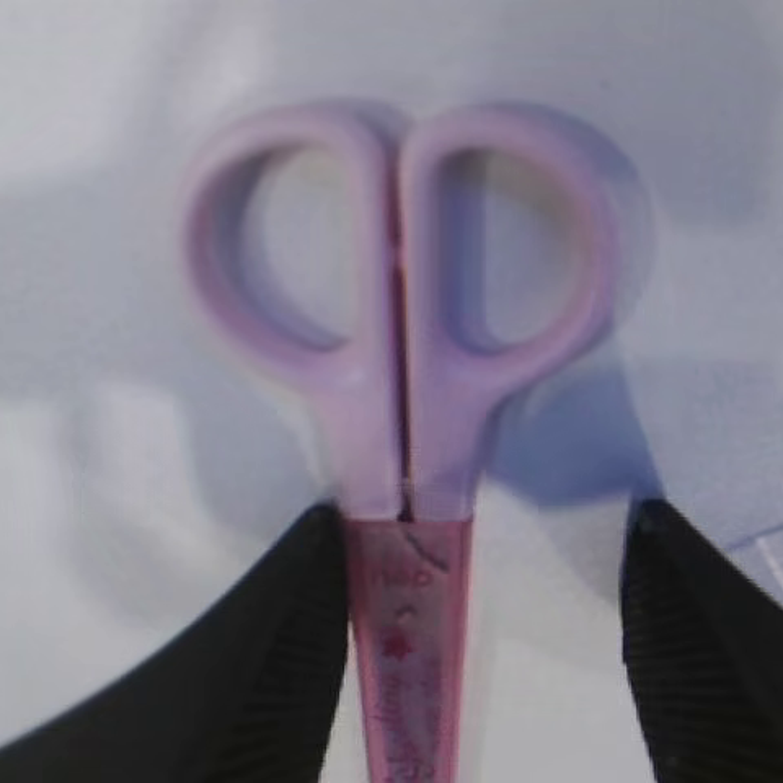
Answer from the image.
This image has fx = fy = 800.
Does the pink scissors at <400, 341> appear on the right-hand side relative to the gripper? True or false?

False.

